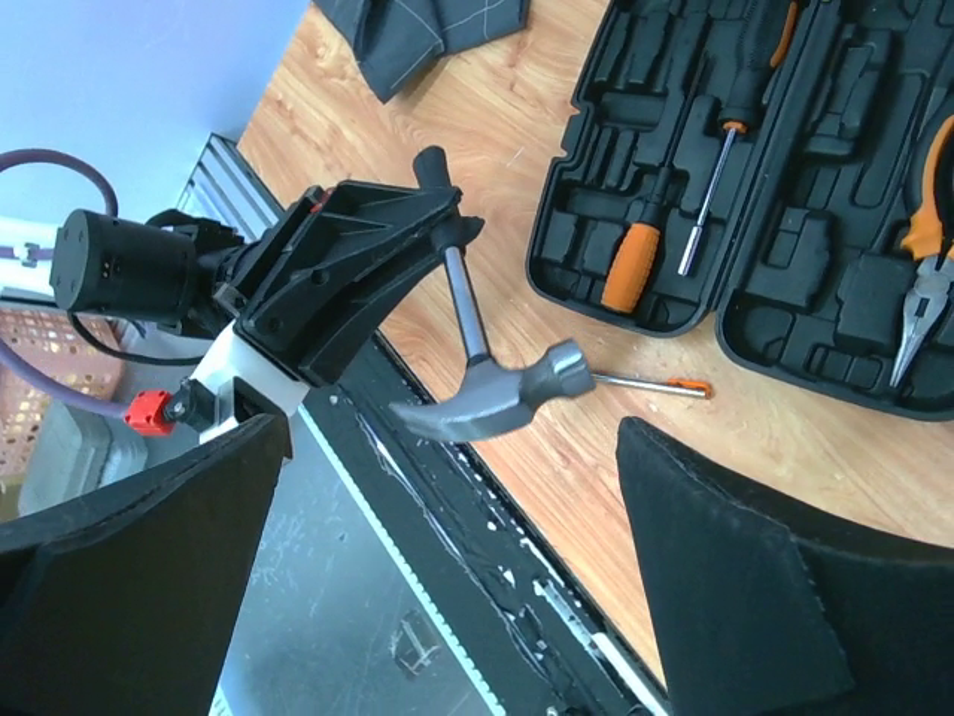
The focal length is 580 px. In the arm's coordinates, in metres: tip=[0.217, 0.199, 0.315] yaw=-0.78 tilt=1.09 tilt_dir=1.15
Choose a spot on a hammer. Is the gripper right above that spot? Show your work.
Hammer: at (498, 399)
Where the gripper would land: (709, 424)
Gap right in the image ~ -0.015 m
Gap up in the image ~ 0.009 m
Image right, in the arm's axes = (cos(yaw), sin(yaw)) = (cos(-0.78), sin(-0.78)) = (0.711, -0.703)
Image up, in the arm's axes = (-sin(yaw), cos(yaw)) = (0.703, 0.711)
Move = gap right * image right + gap up * image up = -0.015 * (0.711, -0.703) + 0.009 * (0.703, 0.711) = (-0.004, 0.017) m
New position = tip + move = (0.217, 0.199) + (-0.004, 0.017) = (0.213, 0.216) m
Length of the move = sqrt((-0.004)**2 + 0.017**2) = 0.017 m
Lined up (within 0.02 m)? 0.017 < 0.02, so yes
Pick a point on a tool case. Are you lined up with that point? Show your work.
Tool case: at (802, 275)
Where the gripper would land: (709, 424)
Gap right in the image ~ 0.064 m
Gap up in the image ~ 0.090 m
Image right, in the arm's axes = (cos(yaw), sin(yaw)) = (cos(-0.78), sin(-0.78)) = (0.711, -0.703)
Image up, in the arm's axes = (-sin(yaw), cos(yaw)) = (0.703, 0.711)
Move = gap right * image right + gap up * image up = 0.064 * (0.711, -0.703) + 0.090 * (0.703, 0.711) = (0.109, 0.019) m
New position = tip + move = (0.217, 0.199) + (0.109, 0.019) = (0.326, 0.218) m
Length of the move = sqrt(0.109**2 + 0.019**2) = 0.111 m
Lined up (within 0.02 m)? 0.111 >= 0.02, so no
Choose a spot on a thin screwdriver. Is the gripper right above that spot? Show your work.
Thin screwdriver: at (753, 78)
Where the gripper would land: (709, 424)
Gap right in the image ~ 0.044 m
Gap up in the image ~ 0.220 m
Image right, in the arm's axes = (cos(yaw), sin(yaw)) = (cos(-0.78), sin(-0.78)) = (0.711, -0.703)
Image up, in the arm's axes = (-sin(yaw), cos(yaw)) = (0.703, 0.711)
Move = gap right * image right + gap up * image up = 0.044 * (0.711, -0.703) + 0.220 * (0.703, 0.711) = (0.186, 0.125) m
New position = tip + move = (0.217, 0.199) + (0.186, 0.125) = (0.403, 0.324) m
Length of the move = sqrt(0.186**2 + 0.125**2) = 0.224 m
Lined up (within 0.02 m)? 0.224 >= 0.02, so no
